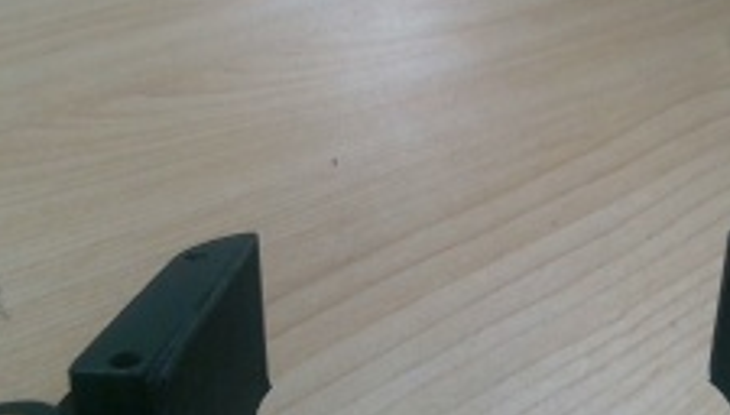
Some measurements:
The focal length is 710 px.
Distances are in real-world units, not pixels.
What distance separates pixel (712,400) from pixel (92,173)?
20 centimeters
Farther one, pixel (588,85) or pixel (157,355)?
pixel (588,85)
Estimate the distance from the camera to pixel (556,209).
23 centimeters
